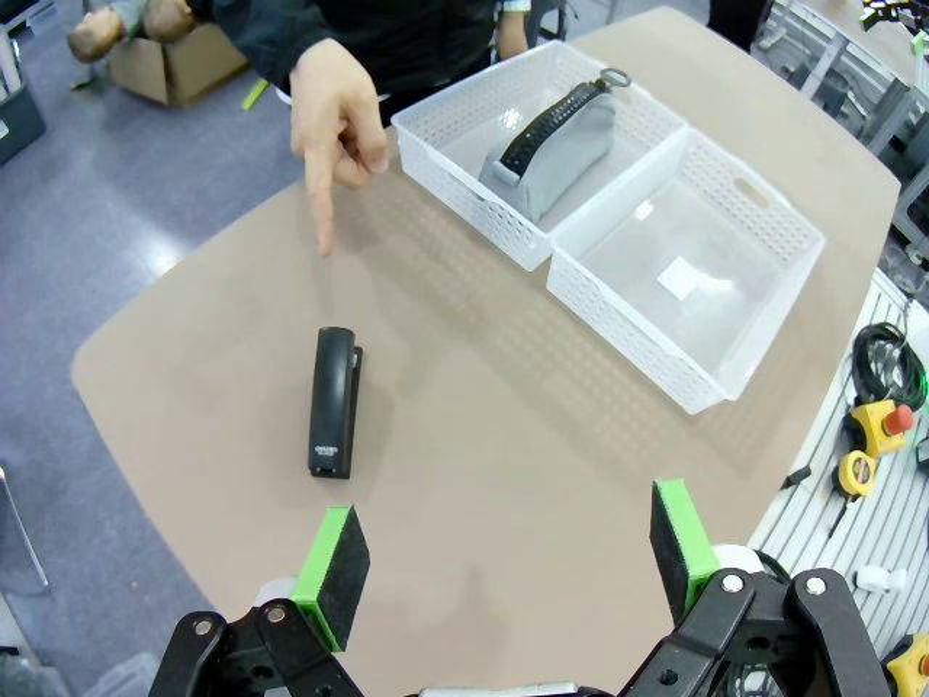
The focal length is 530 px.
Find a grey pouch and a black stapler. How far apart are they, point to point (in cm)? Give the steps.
Grey pouch: pixel (561, 135), depth ≈ 52.3 cm
Black stapler: pixel (331, 402), depth ≈ 39.7 cm
Difference in the image plane ≈ 33.9 cm
Depth difference = 52.3 − 39.7 = 12.6 cm
Distance = √(difference in the image plane² + depth difference²) = √(33.9² + 12.6²) = 36.2 cm
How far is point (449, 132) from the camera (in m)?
0.579
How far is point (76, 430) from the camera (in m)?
1.275
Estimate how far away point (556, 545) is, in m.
0.414
